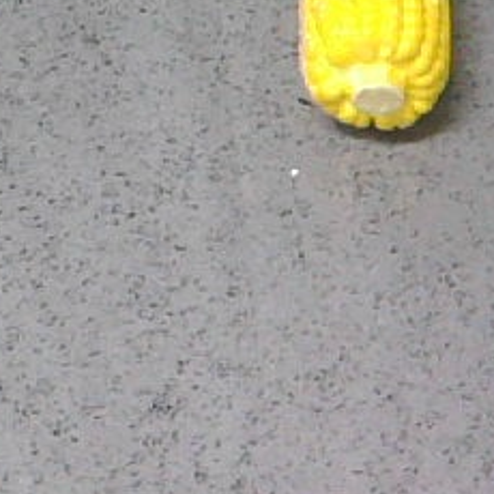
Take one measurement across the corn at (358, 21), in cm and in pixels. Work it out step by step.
Actual size ≈ 4.9 cm
Edges: (301, 21), (449, 21)
Apparent size = 449 − 301 = 148 px
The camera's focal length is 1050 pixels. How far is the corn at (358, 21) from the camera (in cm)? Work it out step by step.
Depth = focal length × actual size / apparent size = 1050 × 4.9 / 148 = 34.8 cm
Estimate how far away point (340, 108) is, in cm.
35.8
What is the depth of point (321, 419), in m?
0.315
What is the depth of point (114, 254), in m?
0.346
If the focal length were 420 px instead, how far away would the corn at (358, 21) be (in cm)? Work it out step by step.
Depth = focal length × actual size / apparent size = 420 × 4.9 / 148 = 13.9 cm
